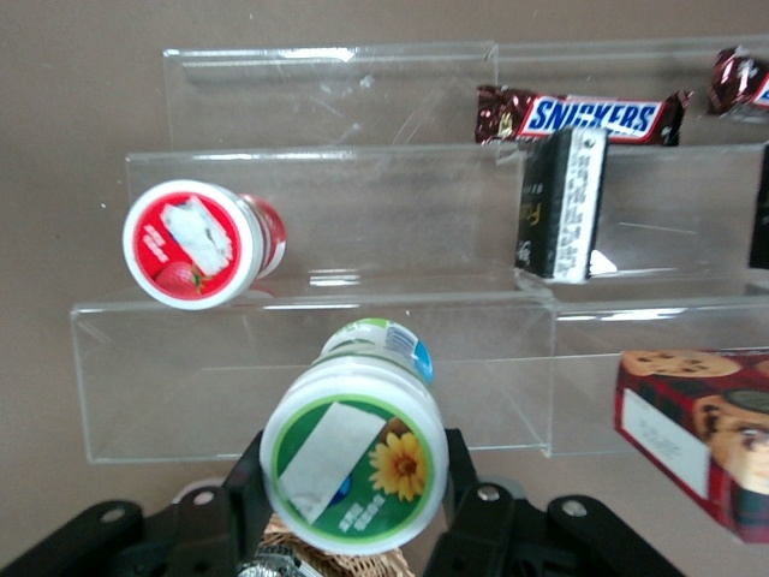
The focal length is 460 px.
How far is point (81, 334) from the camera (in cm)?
21.7
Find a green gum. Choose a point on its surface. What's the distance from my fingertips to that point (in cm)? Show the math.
Where the fingertips would meet: pixel (361, 448), depth ≈ 15.5 cm
Green gum: pixel (356, 471), depth ≈ 12.8 cm
Ahead = object depth - fingertip depth = 12.8 - 15.5 = -2.7 cm
Right of the fingertips ≈ 0.0 cm
Down from the fingertips ≈ -0.2 cm
Straight-line distance = √(ahead² + right² + down²) = √((-2.7)² + 0.0² + (-0.2)²) = 2.7 cm
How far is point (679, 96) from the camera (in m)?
0.312
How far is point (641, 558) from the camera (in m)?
0.084
